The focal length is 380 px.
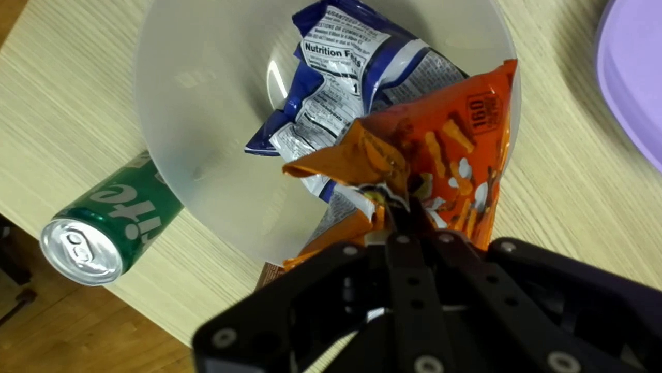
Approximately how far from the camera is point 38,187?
1.159 ft

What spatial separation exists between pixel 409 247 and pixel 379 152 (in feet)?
0.15

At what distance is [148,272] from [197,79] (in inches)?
9.27

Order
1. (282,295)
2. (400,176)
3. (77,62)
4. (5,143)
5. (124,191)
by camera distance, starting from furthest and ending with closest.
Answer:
(5,143) > (77,62) > (124,191) > (400,176) > (282,295)

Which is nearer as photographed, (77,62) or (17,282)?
(77,62)

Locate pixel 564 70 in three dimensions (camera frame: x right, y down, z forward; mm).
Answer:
(153, -75, 252)

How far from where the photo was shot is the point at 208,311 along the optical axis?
41.3 cm

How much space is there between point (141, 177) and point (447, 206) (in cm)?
22.2

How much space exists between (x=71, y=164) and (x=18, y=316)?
1864 millimetres

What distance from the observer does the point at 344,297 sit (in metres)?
0.12

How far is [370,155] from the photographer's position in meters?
0.15

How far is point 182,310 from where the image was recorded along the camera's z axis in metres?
0.42

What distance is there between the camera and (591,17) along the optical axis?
23.5 cm

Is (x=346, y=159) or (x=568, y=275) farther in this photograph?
(x=346, y=159)

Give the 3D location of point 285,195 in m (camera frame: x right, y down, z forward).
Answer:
(-0.037, 0.010, 0.286)

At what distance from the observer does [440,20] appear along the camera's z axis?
0.779 feet

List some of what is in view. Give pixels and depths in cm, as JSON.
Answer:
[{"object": "crumpled orange snack bag", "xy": [460, 140], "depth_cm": 15.6}]

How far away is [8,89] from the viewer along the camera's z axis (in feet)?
1.00
